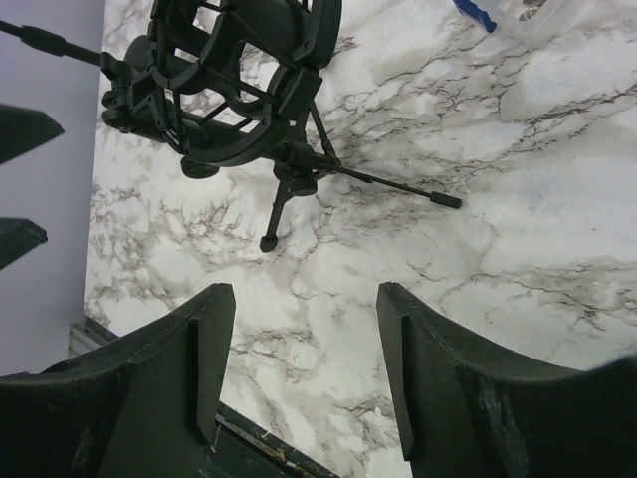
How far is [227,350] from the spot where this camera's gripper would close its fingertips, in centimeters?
3.5

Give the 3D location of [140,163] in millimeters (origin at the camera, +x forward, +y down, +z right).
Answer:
(574, -114, -267)

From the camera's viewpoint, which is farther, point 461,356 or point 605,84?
point 605,84

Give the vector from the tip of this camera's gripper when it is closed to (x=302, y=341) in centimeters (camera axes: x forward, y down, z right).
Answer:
(22.2, 7.5, -1.2)

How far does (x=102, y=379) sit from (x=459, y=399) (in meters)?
0.058

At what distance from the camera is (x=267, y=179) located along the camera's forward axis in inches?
15.90

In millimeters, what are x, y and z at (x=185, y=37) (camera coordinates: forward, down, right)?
(158, -83, -55)

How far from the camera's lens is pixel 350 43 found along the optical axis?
13.41 inches

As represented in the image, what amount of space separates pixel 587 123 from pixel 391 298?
0.195m

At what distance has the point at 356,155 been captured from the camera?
0.335 meters

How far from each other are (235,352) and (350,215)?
21.1 centimetres

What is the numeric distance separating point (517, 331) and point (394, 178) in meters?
0.141

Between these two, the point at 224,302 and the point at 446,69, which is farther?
the point at 446,69

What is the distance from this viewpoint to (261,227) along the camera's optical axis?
0.408 meters

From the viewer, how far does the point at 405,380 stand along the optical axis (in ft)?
0.345

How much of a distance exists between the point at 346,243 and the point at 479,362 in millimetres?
268

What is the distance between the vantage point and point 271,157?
0.915ft

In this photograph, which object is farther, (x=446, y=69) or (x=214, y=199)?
(x=214, y=199)

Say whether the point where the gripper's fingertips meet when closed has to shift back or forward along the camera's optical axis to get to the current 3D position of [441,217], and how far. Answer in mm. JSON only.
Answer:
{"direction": "forward", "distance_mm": 138}

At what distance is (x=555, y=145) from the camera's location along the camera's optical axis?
241 mm

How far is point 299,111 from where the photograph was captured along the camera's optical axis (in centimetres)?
13.0

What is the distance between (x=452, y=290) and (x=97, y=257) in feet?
2.020

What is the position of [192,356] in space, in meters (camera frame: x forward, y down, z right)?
(0.100, 0.030, -0.033)

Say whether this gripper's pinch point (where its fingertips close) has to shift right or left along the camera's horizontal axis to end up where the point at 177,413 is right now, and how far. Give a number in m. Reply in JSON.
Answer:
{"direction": "left", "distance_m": 0.027}

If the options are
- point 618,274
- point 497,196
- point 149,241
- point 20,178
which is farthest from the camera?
point 20,178

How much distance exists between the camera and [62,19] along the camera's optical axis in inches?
26.04

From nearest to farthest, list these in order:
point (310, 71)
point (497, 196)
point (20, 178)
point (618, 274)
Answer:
point (310, 71) → point (618, 274) → point (497, 196) → point (20, 178)
